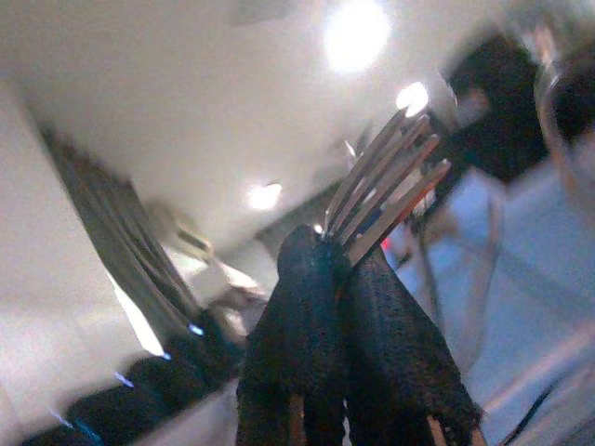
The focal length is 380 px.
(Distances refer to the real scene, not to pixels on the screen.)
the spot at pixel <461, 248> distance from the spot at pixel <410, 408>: 47.9 centimetres
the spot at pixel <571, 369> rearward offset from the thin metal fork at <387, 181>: 37.5 centimetres
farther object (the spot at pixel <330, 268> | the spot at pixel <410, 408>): The spot at pixel <330, 268>
